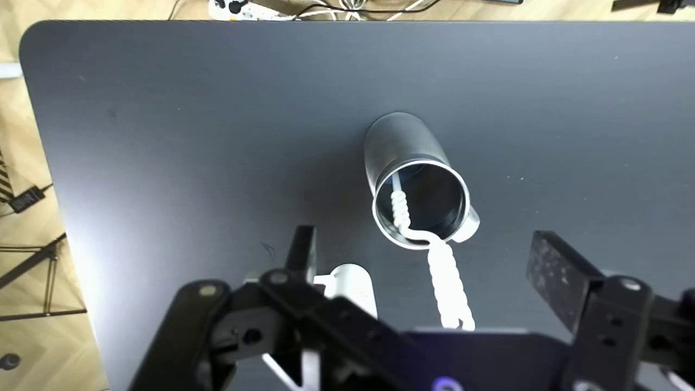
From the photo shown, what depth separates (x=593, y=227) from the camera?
605mm

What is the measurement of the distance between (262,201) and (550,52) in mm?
446

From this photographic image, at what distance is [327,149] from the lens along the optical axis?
0.571 m

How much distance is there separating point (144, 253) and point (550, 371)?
0.672m

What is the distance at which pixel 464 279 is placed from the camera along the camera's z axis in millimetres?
642

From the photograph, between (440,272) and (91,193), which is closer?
(440,272)

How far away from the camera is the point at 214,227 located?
24.45 inches

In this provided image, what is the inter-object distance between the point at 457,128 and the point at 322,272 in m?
0.305

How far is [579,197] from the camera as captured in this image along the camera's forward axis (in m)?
0.588

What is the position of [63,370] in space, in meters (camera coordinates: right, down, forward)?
(-1.254, 0.760, 1.751)

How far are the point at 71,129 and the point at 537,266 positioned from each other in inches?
25.19

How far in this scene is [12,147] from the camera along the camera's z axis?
4.507 feet

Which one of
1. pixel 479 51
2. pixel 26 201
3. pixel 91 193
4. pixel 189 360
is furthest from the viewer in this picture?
pixel 26 201

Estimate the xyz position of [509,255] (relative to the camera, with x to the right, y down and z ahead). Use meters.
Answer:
(0.250, 0.091, 0.625)

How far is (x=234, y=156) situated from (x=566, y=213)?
499mm

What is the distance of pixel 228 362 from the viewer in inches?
4.43

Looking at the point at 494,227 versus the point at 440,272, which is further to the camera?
the point at 494,227

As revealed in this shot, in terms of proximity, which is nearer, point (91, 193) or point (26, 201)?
point (91, 193)

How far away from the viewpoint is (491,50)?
51.9cm

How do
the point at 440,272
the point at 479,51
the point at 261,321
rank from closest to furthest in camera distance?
the point at 261,321 → the point at 440,272 → the point at 479,51

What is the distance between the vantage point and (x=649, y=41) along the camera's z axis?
0.511 m

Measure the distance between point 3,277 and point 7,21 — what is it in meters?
0.861

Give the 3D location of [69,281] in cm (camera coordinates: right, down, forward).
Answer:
(-110.3, 33.1, 157.0)
